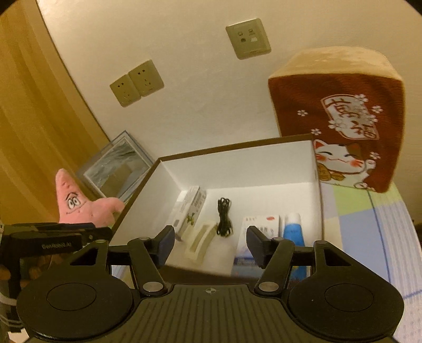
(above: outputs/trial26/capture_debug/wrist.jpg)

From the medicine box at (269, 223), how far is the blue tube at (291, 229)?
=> 3.8 cm
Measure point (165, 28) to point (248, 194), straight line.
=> 45.5 cm
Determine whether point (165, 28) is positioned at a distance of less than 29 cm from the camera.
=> no
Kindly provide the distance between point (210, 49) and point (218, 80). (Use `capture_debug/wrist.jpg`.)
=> 8.5 cm
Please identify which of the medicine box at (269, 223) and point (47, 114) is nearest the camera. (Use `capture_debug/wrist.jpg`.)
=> the medicine box at (269, 223)
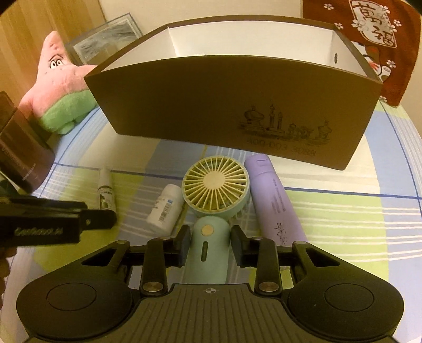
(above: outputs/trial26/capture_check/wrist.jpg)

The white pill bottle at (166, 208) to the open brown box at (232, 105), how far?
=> 11.6 cm
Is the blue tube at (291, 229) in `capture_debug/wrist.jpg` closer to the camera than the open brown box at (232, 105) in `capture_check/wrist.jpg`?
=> no
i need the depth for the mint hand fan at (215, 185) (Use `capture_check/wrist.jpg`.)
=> 15.4 cm
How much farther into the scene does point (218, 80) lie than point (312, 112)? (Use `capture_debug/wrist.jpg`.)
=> 17.8 cm
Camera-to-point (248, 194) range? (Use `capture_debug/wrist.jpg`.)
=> 42.0 cm
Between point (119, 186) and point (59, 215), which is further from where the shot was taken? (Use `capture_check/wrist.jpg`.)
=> point (119, 186)
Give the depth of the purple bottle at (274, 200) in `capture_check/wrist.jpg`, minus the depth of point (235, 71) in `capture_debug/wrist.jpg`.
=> -25.7 cm
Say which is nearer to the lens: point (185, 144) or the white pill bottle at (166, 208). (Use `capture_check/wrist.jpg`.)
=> the white pill bottle at (166, 208)
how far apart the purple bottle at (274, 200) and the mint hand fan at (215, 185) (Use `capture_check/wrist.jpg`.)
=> 5.8 cm
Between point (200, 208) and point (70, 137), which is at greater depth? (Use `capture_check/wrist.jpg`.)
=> point (70, 137)
